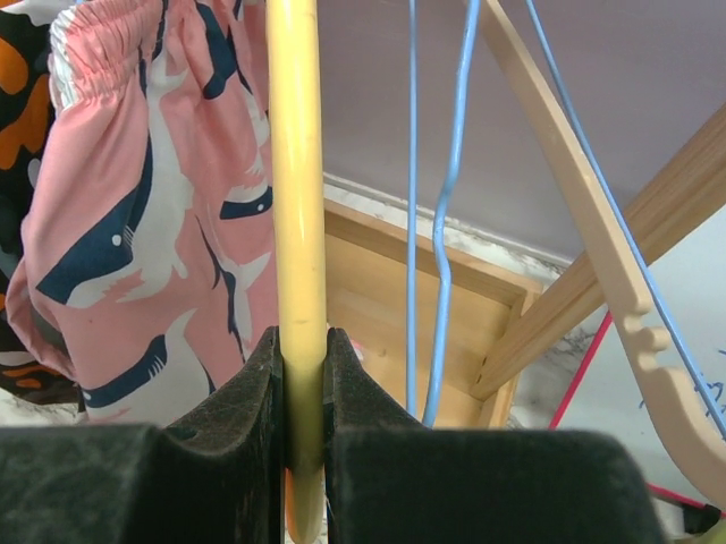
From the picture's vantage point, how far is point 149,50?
0.18 metres

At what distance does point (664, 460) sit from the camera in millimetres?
494

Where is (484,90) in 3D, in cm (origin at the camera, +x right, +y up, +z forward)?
(12.0, 18.0, 49.6)

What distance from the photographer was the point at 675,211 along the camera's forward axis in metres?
0.26

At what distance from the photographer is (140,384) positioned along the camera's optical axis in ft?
0.62

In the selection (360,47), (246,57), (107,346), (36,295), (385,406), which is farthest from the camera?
(360,47)

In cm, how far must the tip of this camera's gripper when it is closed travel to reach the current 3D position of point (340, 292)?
43.7

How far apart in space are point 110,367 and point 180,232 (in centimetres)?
6.4

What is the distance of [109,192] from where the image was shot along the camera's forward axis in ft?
0.51

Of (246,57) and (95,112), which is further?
(246,57)

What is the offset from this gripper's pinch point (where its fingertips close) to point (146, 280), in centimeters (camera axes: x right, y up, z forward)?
(-6.4, 1.7, 2.8)

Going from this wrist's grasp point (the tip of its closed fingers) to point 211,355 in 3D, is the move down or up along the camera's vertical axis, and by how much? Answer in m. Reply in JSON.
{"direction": "down", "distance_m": 0.024}

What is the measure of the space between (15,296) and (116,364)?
4.2 centimetres

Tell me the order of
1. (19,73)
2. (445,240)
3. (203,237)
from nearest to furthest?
(19,73)
(203,237)
(445,240)

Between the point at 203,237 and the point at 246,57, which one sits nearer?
the point at 203,237

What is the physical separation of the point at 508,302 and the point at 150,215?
490 millimetres

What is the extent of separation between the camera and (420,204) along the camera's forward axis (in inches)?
26.46

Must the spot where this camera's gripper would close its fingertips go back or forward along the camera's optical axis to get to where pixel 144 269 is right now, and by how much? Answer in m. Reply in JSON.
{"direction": "forward", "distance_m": 0.026}

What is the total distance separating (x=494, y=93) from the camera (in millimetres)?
496

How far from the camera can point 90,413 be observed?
0.18 metres

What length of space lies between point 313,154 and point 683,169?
244 millimetres

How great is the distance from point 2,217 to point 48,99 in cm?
5.6

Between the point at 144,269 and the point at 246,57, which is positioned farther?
the point at 246,57

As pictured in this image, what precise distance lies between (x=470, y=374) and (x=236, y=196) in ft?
1.22

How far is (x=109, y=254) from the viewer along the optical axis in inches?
6.09

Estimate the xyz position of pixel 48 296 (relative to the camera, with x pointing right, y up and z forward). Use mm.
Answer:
(-94, -7, 139)

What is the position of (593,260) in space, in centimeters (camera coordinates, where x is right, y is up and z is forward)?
(9.4, 0.5, 20.6)
